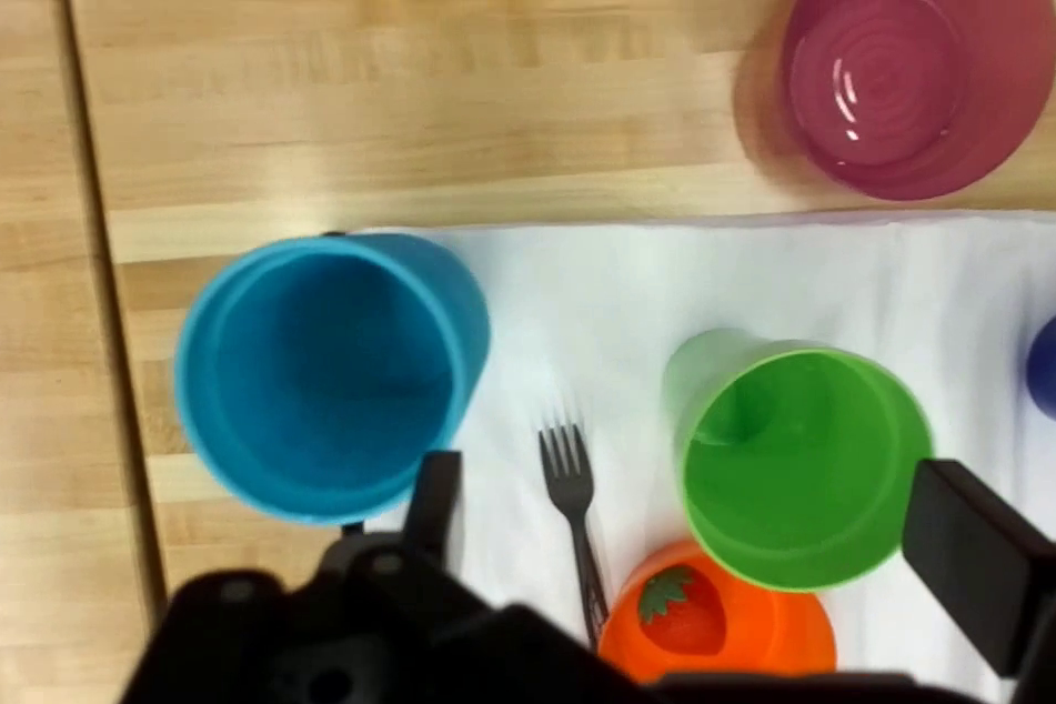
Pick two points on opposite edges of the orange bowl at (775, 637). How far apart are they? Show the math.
Physical size ≈ 10.7 cm
Edge pixels: (610, 613), (821, 604)
Apparent size = √((821 − 610)² + (613 − 604)²) = 211 px
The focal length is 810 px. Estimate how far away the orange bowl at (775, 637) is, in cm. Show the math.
Depth = focal length × physical size ÷ apparent size = 810 × 10.7 ÷ 211 = 41.1 cm
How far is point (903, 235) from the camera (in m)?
0.412
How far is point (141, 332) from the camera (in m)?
0.439
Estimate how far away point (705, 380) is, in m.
0.319
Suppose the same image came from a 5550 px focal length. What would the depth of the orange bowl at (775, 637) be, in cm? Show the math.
Depth = focal length × physical size ÷ apparent size = 5550 × 10.7 ÷ 211 = 281.4 cm
